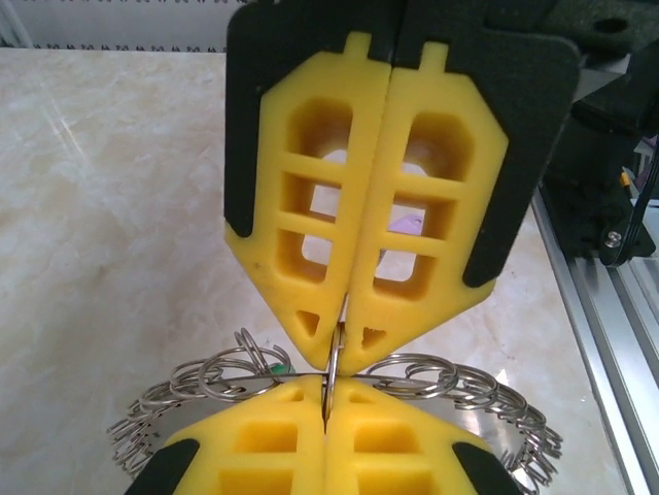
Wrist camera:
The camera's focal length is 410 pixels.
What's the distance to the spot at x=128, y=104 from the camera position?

Its depth is about 48.4 centimetres.

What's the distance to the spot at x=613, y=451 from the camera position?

Its depth is about 23.4 centimetres.

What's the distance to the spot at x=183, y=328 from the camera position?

Its depth is about 29.1 centimetres.

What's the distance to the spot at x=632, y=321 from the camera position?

Its depth is about 28.7 centimetres.

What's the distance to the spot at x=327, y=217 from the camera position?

Its depth is about 7.9 centimetres.

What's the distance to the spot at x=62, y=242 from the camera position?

Its depth is about 34.5 centimetres.

